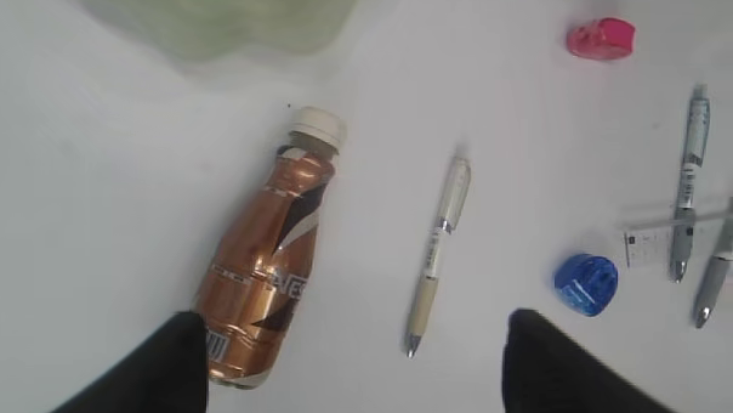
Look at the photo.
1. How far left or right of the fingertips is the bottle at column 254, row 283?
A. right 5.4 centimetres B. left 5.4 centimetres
B.
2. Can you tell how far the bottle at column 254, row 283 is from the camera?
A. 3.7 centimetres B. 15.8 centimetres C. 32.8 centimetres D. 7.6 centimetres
C.
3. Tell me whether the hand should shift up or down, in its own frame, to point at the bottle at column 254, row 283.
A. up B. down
B.
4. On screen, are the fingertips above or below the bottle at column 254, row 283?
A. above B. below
B.
